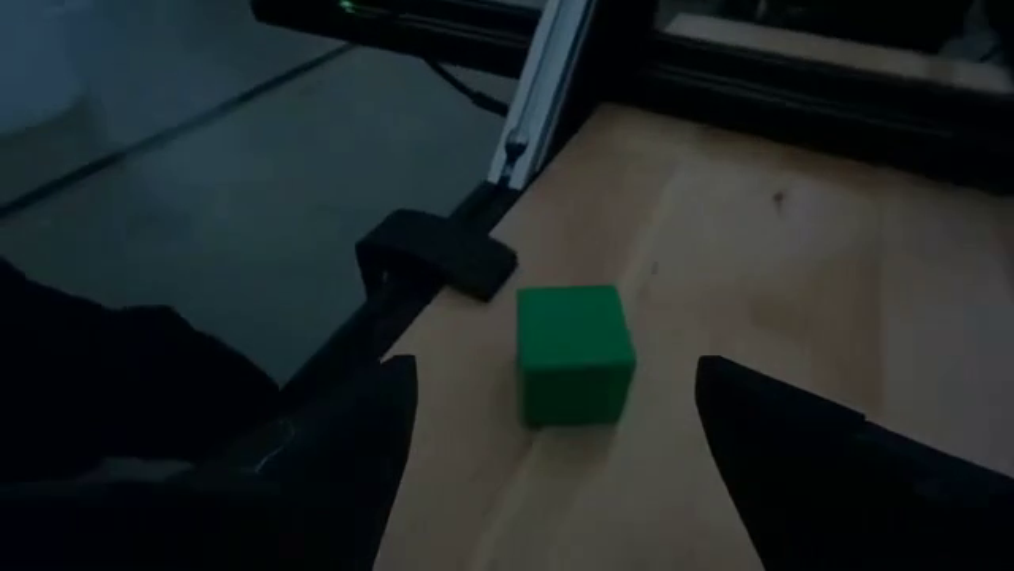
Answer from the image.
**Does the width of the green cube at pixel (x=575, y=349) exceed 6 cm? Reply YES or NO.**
NO

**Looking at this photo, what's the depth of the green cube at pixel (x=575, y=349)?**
The camera is 138 mm from the green cube at pixel (x=575, y=349).

